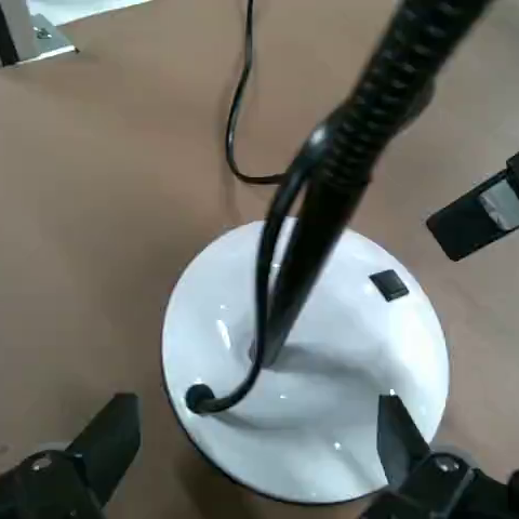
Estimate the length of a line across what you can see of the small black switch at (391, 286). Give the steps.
Actual size ≈ 1.7 cm
Endpoints: (380, 271), (399, 297)
Size in the image = √((399 − 380)² + (297 − 271)²) = 32 px
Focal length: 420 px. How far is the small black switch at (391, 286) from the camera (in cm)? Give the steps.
Depth = focal length × actual size / size in the image = 420 × 1.7 / 32 = 22.3 cm
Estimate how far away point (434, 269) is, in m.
0.251
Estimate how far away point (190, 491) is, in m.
0.164
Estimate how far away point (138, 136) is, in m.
0.252
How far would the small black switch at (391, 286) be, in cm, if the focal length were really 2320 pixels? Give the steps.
Depth = focal length × actual size / size in the image = 2320 × 1.7 / 32 = 123.2 cm
